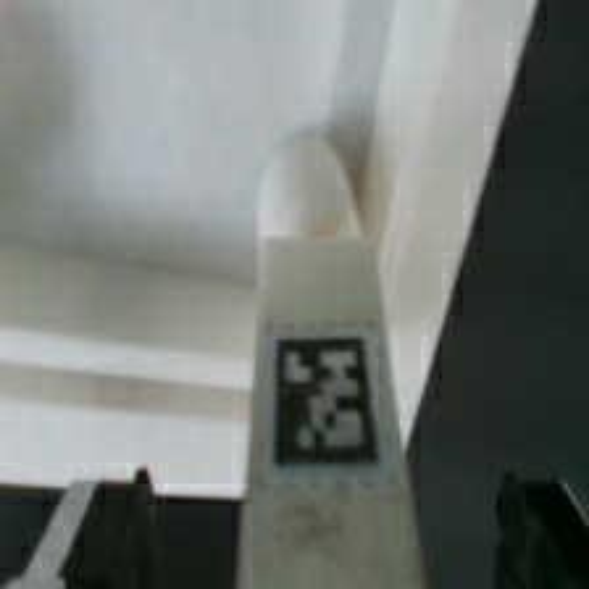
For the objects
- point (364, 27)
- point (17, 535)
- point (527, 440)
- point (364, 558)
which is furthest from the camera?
point (527, 440)

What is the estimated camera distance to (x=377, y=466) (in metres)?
0.08

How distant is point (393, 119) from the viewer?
0.13 meters

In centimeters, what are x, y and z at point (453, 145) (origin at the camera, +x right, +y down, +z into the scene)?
(4.4, -2.3, 11.9)

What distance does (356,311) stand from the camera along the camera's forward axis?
0.10 m

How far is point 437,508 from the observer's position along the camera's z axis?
0.690ft

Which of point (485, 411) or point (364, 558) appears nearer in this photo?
point (364, 558)

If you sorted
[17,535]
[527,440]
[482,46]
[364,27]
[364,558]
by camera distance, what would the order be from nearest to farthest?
[364,558], [482,46], [364,27], [17,535], [527,440]

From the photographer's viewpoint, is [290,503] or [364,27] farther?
[364,27]

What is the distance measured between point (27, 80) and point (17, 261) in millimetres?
36

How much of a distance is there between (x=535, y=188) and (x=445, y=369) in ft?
0.18

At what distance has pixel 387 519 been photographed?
0.244 feet

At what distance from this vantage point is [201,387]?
5.26 inches

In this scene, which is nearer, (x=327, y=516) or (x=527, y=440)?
(x=327, y=516)

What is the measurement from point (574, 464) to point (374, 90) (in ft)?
0.54

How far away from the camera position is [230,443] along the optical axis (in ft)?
0.46

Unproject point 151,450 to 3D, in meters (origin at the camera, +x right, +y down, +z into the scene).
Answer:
(-0.048, 0.030, 0.136)

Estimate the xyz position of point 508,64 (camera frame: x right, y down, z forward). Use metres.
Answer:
(0.057, -0.034, 0.113)

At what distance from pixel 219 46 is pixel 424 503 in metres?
0.16

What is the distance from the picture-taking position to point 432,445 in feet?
0.64

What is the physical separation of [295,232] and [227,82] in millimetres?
37

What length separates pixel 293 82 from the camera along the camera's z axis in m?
0.13

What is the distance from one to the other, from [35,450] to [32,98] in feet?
0.20
